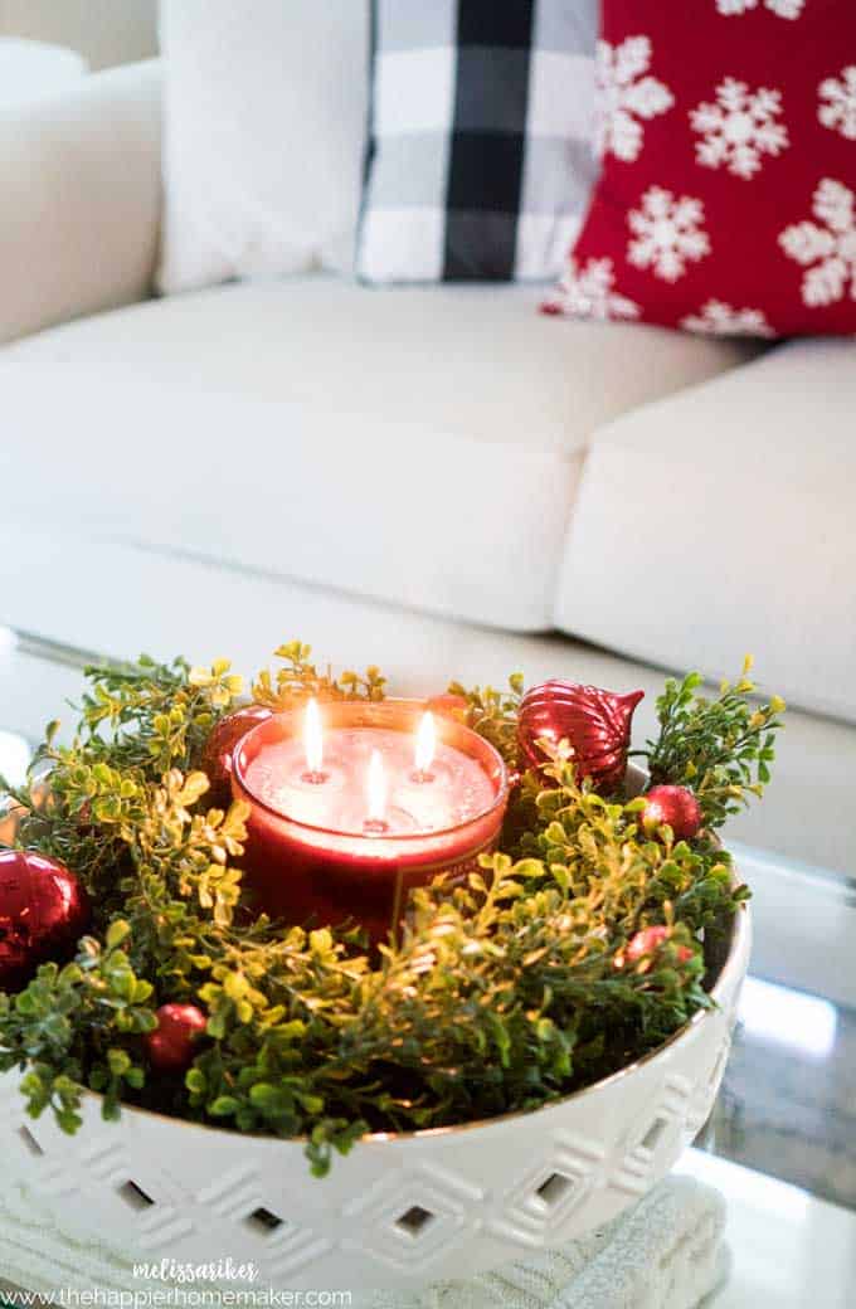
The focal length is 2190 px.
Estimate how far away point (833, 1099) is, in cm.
95.4
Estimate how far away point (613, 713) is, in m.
0.909
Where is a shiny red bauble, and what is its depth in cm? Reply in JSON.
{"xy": [579, 728], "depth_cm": 89.9}
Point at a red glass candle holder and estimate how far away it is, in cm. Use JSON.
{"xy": [358, 857], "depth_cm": 80.2}
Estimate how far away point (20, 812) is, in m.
0.898
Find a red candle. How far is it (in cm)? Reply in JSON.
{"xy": [363, 808], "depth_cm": 84.2}
